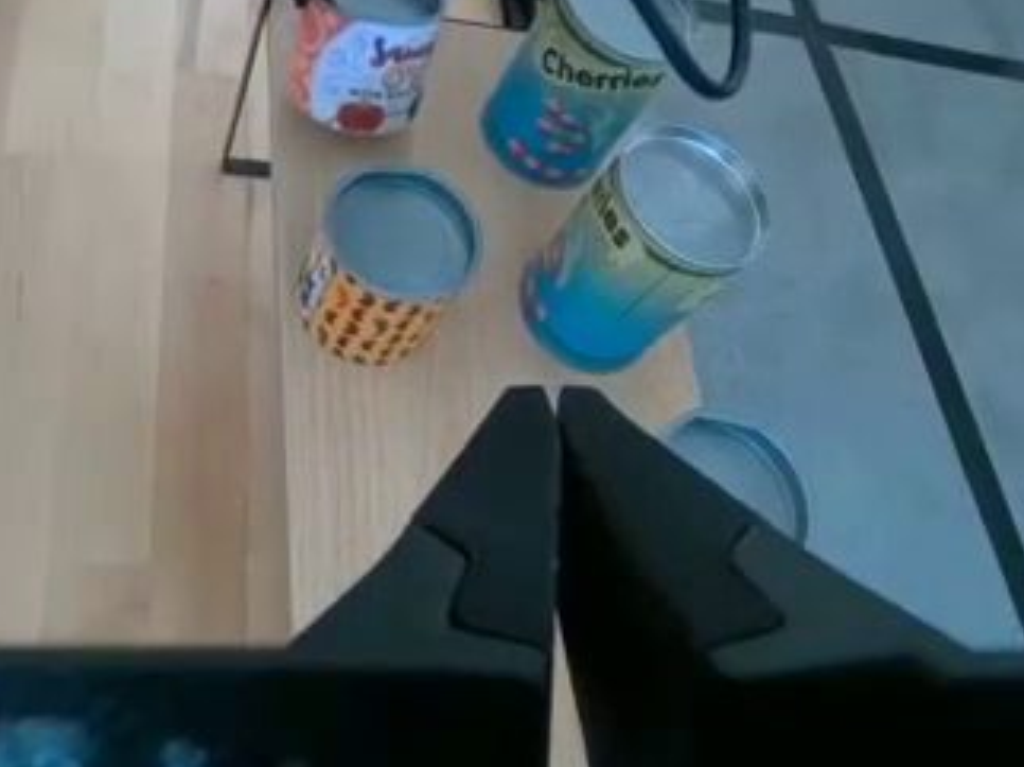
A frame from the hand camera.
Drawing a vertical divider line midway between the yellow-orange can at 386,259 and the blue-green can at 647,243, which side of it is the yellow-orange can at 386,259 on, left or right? left
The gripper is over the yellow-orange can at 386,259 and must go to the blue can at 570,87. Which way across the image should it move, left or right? right
